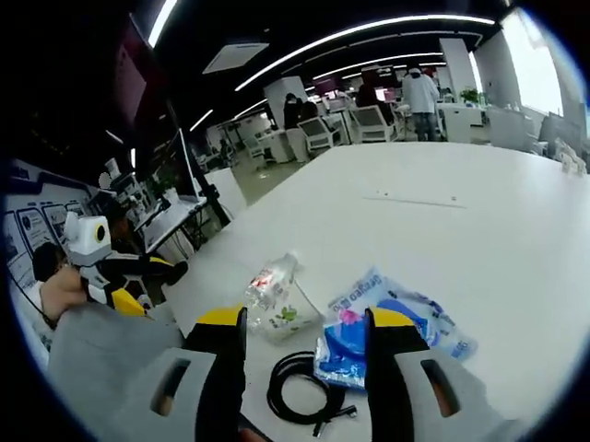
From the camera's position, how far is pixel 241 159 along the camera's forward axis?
5.206 metres

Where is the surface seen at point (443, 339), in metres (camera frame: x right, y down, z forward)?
(0.184, 0.153, 0.171)

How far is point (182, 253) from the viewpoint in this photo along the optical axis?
1.557m

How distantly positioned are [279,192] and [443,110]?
2.862 m

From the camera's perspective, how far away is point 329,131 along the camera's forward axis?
2.759m

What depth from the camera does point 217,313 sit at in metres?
0.088

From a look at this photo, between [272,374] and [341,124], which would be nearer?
[272,374]

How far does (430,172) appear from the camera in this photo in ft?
1.760

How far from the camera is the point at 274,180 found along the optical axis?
11.943 feet

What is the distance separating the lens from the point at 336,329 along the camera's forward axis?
21.2 centimetres

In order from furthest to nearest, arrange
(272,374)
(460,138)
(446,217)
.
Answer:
(460,138)
(446,217)
(272,374)

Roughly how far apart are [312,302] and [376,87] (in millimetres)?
3512

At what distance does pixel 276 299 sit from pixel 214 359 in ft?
0.754

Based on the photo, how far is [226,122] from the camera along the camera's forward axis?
496.1 cm

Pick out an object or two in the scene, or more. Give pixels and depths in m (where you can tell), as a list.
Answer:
- packet (346,342): 0.193 m
- paper cup (267,290): 0.310 m
- cable (304,401)
- white bottle (288,319): 0.248 m

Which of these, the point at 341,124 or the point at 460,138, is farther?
the point at 341,124

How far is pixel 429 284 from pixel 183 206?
74.5 centimetres

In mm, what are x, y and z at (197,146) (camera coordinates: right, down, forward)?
(-3178, -2299, 4875)
